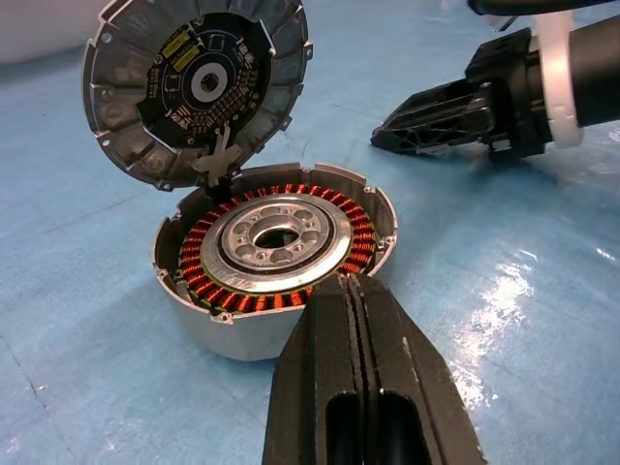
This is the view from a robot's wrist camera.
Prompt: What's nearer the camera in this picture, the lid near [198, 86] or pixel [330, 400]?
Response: Pixel [330, 400]

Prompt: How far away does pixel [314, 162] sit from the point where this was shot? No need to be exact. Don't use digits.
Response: Twenty-four centimetres

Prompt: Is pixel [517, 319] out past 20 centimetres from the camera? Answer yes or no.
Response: No

